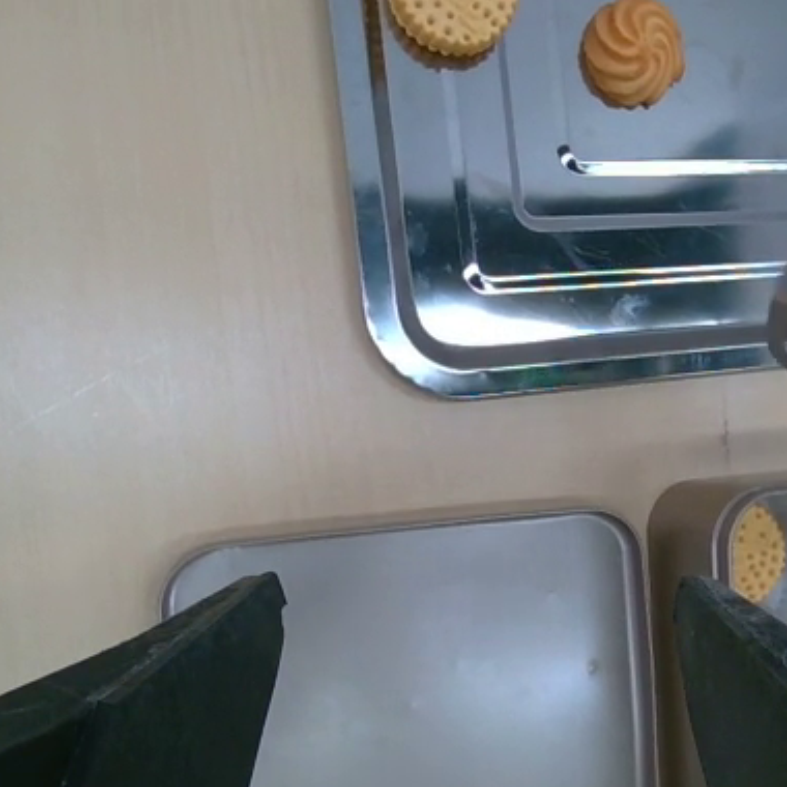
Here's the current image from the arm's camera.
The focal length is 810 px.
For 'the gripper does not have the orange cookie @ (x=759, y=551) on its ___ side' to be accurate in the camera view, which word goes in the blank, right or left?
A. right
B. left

B

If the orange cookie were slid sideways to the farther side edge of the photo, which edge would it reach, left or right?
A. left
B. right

A

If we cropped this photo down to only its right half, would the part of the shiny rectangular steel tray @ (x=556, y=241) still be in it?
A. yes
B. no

A

